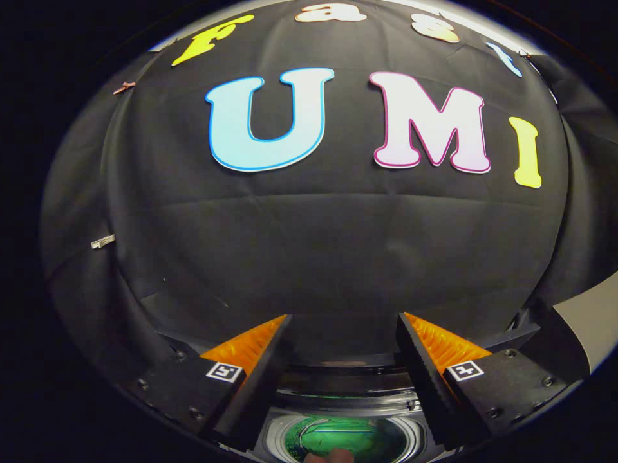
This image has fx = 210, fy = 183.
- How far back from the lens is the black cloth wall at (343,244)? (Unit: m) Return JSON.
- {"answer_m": 0.503}
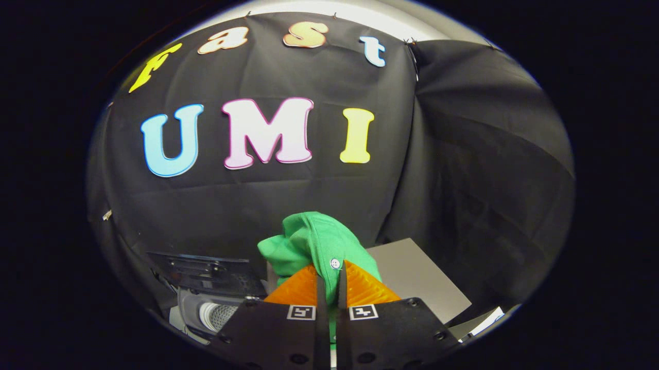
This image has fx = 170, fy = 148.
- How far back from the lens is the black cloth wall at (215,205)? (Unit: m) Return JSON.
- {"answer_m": 0.588}
